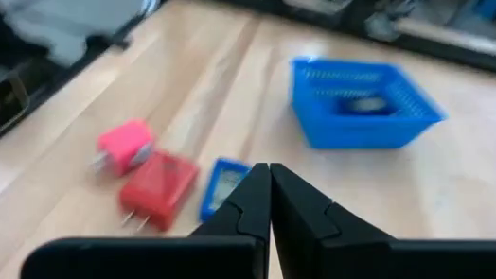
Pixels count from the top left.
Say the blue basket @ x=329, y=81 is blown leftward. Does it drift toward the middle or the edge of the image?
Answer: the middle
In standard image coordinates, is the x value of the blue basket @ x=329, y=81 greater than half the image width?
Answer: yes
